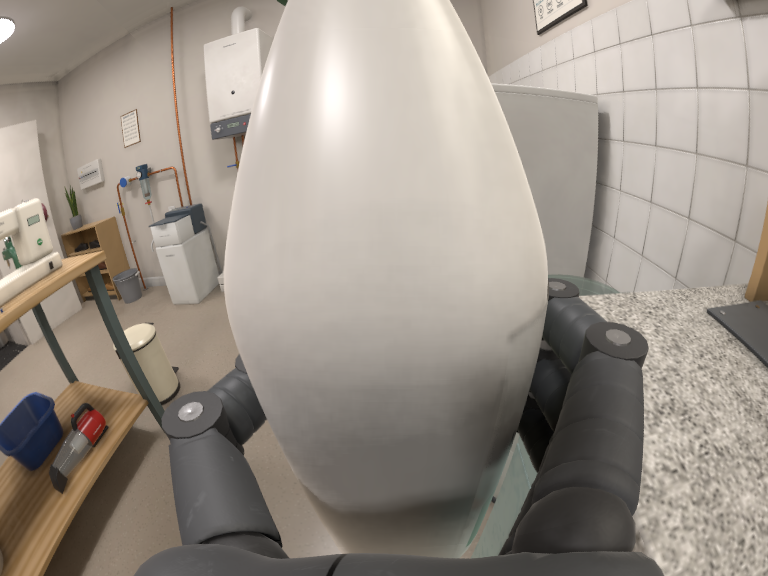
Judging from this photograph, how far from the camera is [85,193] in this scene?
240.3 centimetres

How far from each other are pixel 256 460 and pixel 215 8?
10.079 feet

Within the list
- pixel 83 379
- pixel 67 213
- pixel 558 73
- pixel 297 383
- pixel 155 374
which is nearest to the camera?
pixel 297 383

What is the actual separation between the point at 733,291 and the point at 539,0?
1.421 m

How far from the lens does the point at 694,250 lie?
0.514 metres

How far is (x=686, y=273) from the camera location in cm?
54.8

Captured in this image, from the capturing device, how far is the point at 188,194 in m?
2.349

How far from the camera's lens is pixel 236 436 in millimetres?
88

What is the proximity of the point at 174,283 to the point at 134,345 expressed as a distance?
4.094ft

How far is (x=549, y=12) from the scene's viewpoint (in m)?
0.893

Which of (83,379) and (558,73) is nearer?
(558,73)

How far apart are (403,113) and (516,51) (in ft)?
6.389

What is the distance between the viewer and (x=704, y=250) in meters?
0.481

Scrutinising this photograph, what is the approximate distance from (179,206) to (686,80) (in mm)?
3237

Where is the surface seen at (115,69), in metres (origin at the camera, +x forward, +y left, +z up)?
(1.867, 2.494, 2.030)

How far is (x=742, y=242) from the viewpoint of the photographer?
36.4 centimetres

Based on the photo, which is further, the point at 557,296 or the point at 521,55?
the point at 521,55

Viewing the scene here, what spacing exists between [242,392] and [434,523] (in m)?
0.072

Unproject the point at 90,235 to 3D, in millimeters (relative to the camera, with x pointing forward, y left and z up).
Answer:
(2592, 3213, 575)

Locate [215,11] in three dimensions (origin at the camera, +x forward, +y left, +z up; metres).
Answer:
(1.732, 1.335, 2.191)

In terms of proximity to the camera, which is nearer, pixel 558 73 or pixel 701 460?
pixel 701 460

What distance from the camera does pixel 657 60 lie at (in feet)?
1.577

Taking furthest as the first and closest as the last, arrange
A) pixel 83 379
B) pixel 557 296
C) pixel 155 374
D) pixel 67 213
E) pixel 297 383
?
1. pixel 67 213
2. pixel 83 379
3. pixel 155 374
4. pixel 557 296
5. pixel 297 383
